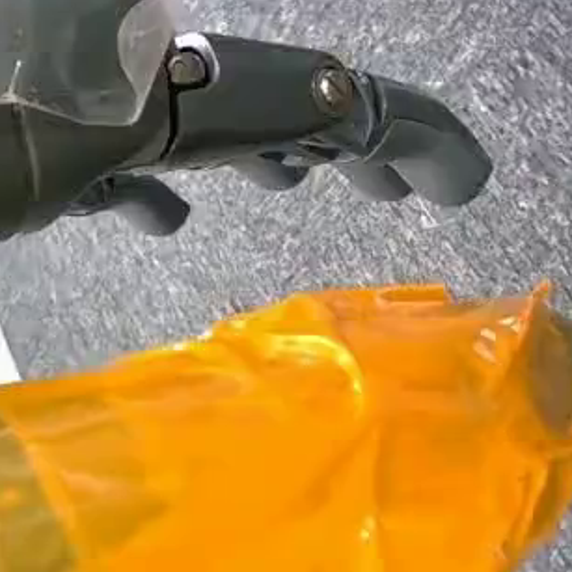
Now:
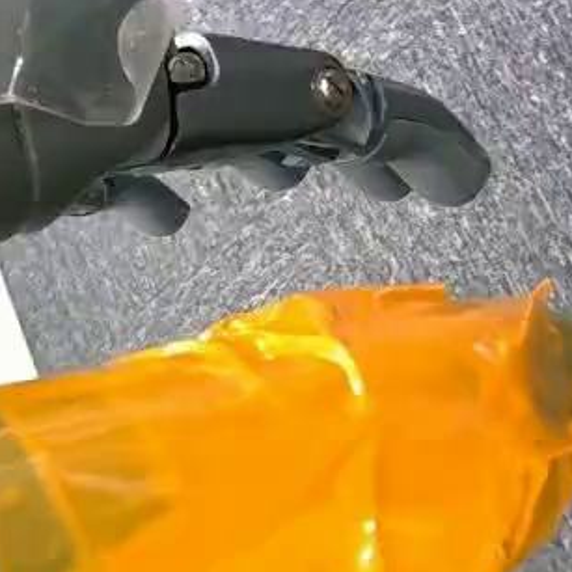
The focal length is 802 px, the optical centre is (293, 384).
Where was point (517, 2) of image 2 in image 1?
[495, 120]
